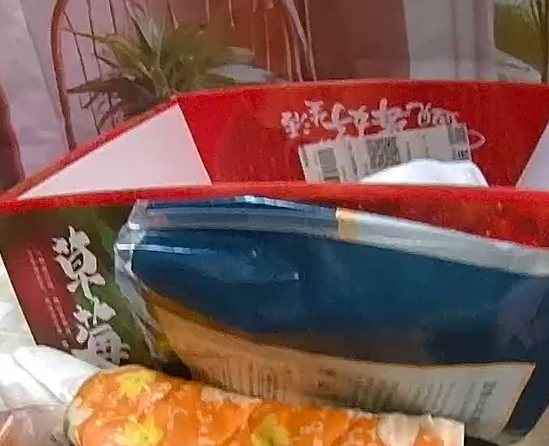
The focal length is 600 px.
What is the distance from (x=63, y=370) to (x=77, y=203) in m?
0.084

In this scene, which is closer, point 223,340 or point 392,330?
point 392,330

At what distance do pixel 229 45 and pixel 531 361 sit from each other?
628mm

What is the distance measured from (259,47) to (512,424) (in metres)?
0.598

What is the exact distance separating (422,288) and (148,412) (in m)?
0.126

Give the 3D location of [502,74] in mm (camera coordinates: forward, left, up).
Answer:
(598, -235, 167)

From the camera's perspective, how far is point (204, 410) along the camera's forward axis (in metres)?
0.229

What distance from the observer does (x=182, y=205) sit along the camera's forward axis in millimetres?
186

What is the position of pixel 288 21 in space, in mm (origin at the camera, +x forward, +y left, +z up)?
(685, -15, 239)

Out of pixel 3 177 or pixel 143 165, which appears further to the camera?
pixel 3 177

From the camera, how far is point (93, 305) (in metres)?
0.311

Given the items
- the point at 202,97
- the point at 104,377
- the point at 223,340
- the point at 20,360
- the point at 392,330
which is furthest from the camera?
the point at 202,97

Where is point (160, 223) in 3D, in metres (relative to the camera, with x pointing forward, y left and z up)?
(0.188, 0.036, 0.001)

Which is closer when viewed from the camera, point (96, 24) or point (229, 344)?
point (229, 344)

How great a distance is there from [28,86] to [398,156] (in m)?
0.694

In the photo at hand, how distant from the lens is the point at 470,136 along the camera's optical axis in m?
0.424

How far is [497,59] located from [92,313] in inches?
19.19

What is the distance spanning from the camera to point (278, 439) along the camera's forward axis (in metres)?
0.210

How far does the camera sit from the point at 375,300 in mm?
180

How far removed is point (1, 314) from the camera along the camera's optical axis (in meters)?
0.482

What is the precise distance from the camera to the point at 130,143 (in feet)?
1.446

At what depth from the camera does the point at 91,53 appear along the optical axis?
0.831m

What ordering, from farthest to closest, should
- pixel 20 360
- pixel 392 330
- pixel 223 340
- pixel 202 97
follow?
pixel 202 97, pixel 20 360, pixel 223 340, pixel 392 330
